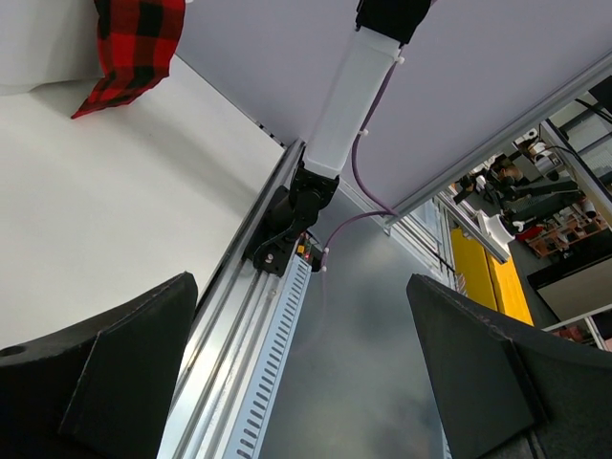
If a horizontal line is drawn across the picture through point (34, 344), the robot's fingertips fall above it.
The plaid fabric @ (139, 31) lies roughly 43.9 cm from the fingertips.
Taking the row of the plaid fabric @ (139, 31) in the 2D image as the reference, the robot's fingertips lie below it.
